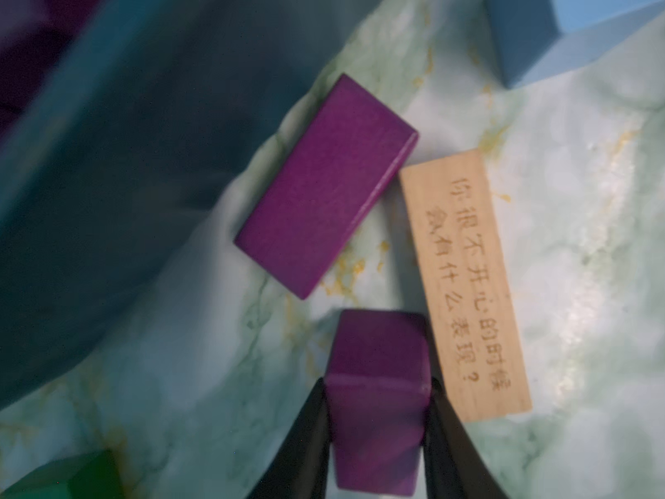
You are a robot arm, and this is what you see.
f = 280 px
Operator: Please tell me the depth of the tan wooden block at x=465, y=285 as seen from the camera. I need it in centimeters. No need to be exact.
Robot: Around 8 cm
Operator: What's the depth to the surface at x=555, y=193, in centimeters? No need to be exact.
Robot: Around 8 cm
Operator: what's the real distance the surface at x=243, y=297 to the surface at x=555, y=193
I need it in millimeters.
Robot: Around 113 mm
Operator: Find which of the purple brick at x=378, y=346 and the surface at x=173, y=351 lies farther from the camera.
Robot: The surface at x=173, y=351
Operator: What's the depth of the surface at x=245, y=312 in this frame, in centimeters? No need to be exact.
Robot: Around 11 cm
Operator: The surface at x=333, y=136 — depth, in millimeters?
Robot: Around 81 mm
